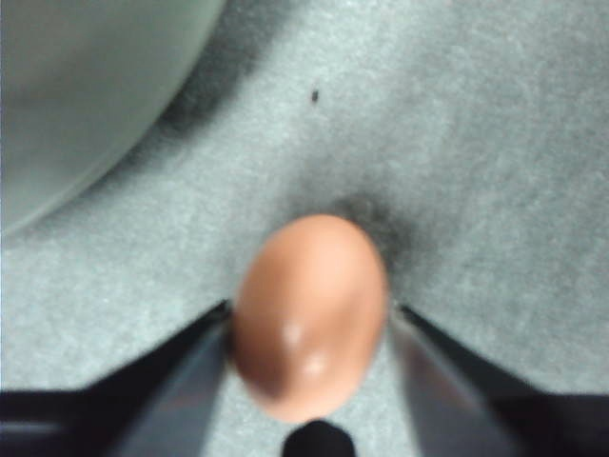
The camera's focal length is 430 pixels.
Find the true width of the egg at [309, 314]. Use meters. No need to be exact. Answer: 0.04
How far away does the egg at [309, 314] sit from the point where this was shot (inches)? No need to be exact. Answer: 4
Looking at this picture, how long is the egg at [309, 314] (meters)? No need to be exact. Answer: 0.06
